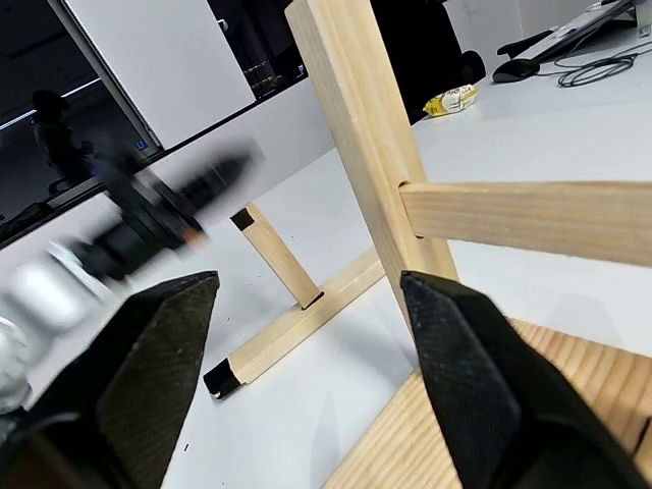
How far off is the spot at (431, 440) from whoever took this picture?
=> 0.164 m
Camera distance of the spot at (172, 372)?
=> 0.074 m
From the camera, how far is the spot at (172, 236)?
=> 0.247 m
The spot at (438, 295) closer than 0.06 m to the lens? Yes or no?
=> no
